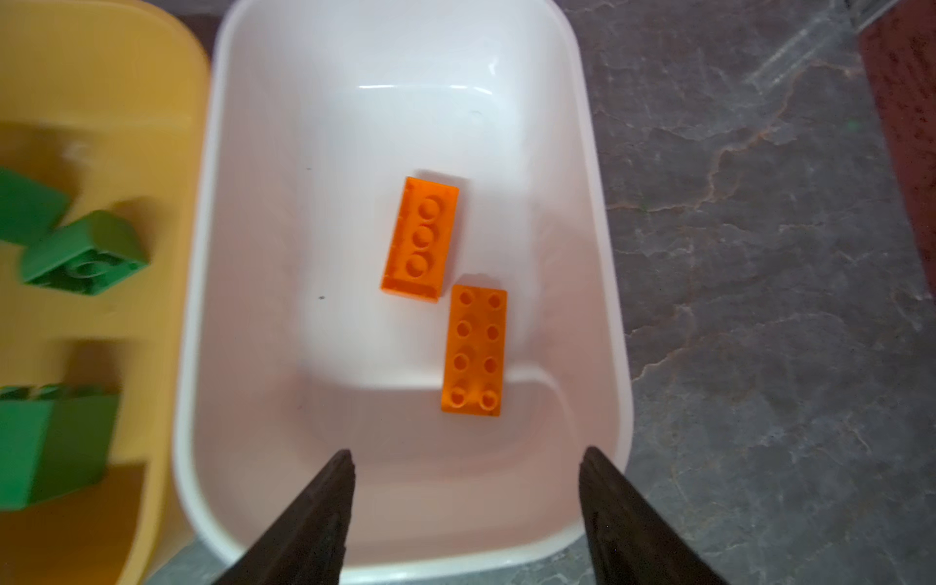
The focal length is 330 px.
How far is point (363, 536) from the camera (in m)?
0.121
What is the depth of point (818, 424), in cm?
19.5
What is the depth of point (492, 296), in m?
0.172
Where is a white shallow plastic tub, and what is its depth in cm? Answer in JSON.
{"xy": [303, 152], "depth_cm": 19.6}
